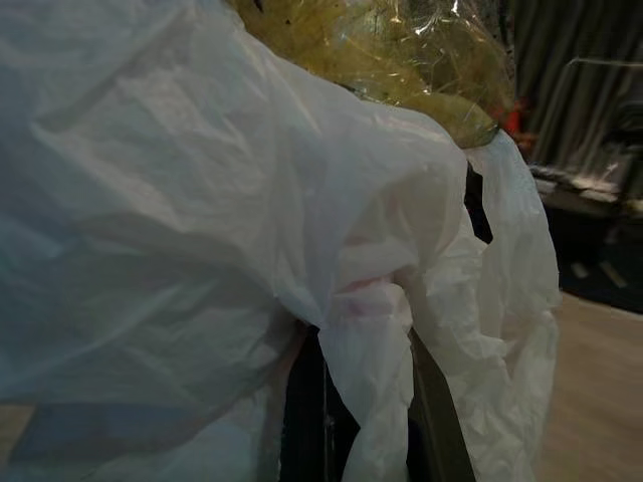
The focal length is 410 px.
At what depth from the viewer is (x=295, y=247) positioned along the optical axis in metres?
0.08

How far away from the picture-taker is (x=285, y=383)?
0.255ft

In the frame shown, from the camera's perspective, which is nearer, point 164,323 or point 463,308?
point 164,323

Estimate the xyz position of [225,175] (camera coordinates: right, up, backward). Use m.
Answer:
(-0.016, 0.010, -0.070)

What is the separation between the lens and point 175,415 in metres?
0.08

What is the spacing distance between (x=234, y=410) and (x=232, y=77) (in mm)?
61

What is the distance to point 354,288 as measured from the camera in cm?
7.2

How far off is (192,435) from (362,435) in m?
0.03

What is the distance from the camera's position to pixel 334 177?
0.07 meters

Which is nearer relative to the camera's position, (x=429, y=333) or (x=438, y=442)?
(x=438, y=442)

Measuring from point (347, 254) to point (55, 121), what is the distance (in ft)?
0.17

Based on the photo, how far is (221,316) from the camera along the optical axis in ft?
0.25

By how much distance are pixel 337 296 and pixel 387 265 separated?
0.01 m

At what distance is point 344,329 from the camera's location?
80 millimetres

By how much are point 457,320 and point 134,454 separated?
0.07 meters

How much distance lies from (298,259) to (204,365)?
0.088ft

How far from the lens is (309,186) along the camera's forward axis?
0.240ft

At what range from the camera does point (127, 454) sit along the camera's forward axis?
3.03 inches

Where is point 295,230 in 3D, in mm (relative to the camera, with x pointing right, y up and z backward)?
(-4, 1, -77)

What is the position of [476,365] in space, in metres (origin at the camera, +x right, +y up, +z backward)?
(0.039, -0.032, -0.101)
